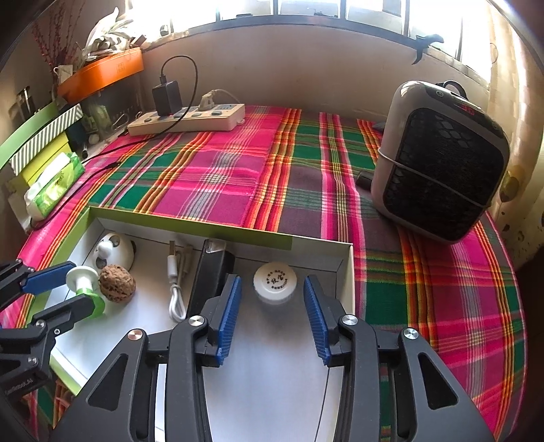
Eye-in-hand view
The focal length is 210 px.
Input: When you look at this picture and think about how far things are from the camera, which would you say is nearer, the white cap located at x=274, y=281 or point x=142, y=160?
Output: white cap located at x=274, y=281
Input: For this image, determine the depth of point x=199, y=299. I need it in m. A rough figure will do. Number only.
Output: 0.11
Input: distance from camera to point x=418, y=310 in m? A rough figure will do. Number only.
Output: 0.12
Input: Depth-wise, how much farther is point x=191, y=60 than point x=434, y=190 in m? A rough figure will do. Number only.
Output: 0.22
